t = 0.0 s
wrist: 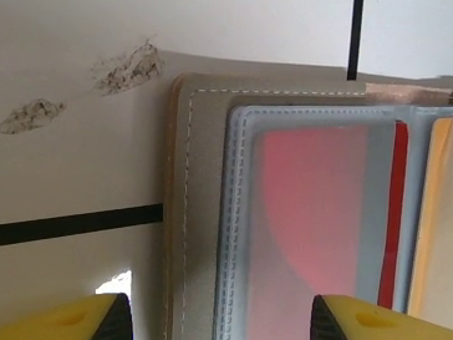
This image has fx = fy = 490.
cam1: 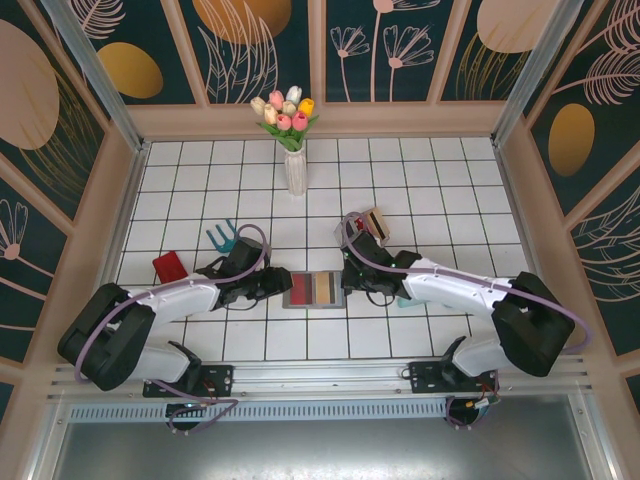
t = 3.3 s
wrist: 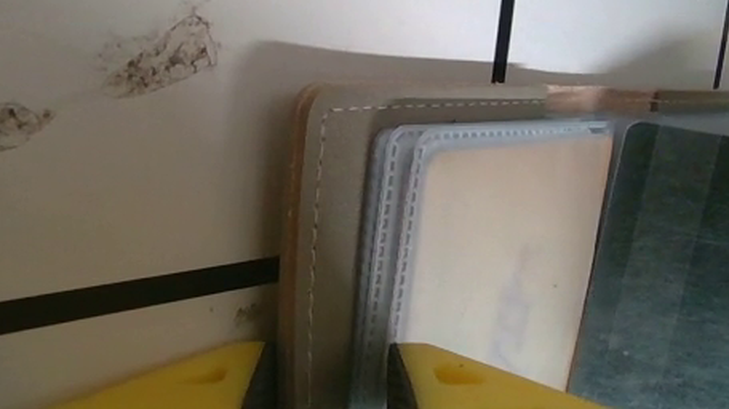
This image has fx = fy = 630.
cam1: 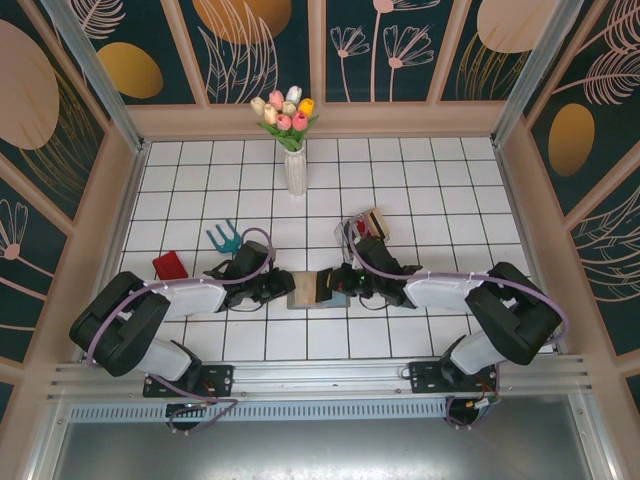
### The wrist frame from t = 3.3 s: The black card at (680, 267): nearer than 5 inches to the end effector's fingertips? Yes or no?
yes

